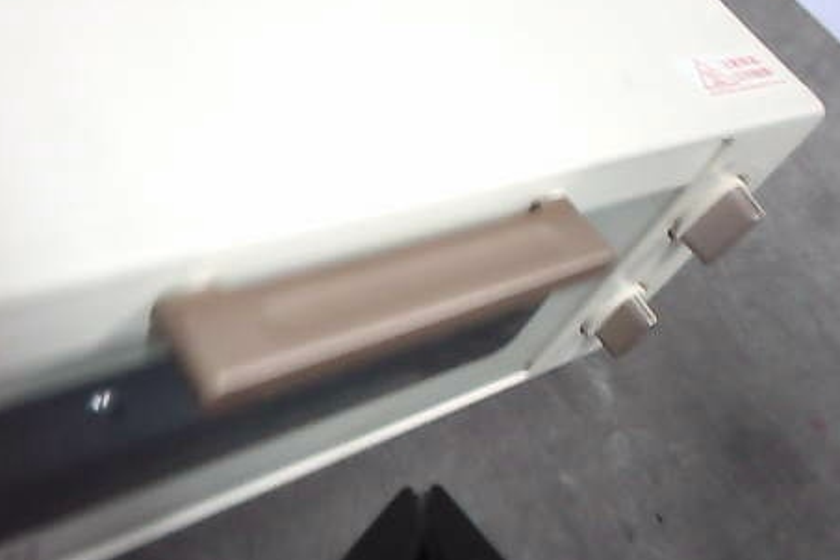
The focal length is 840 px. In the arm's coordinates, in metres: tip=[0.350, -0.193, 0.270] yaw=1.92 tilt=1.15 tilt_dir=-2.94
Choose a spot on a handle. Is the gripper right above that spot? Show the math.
Handle: pixel (381, 303)
Spot straight below the gripper: below the image
Offset right in the image: about 0.002 m
Offset up in the image: about 0.082 m
Image right, in the arm's axes = (cos(yaw), sin(yaw)) = (cos(1.92), sin(1.92)) = (-0.342, 0.940)
Image up, in the arm's axes = (-sin(yaw), cos(yaw)) = (-0.940, -0.342)
Move = offset right * image right + offset up * image up = 0.002 * (-0.342, 0.940) + 0.082 * (-0.940, -0.342) = (-0.078, -0.026) m
Goal = tip + move = (0.350, -0.193) + (-0.078, -0.026) = (0.272, -0.219) m
Length of the move = sqrt((-0.078)^2 + (-0.026)^2) = 0.082 m
Lined up (within 0.02 m)? 0.082 >= 0.02, so no
